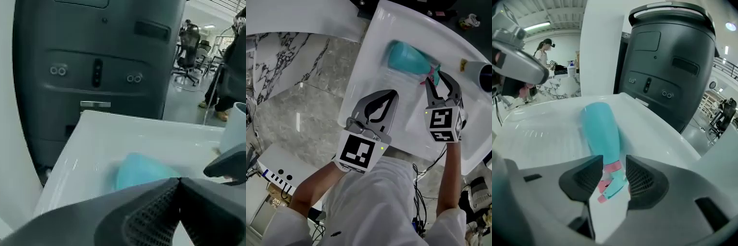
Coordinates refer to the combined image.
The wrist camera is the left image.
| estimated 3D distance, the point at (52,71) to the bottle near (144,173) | 39.9 cm |
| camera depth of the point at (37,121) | 51.7 cm |
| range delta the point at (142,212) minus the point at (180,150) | -21.7 cm |
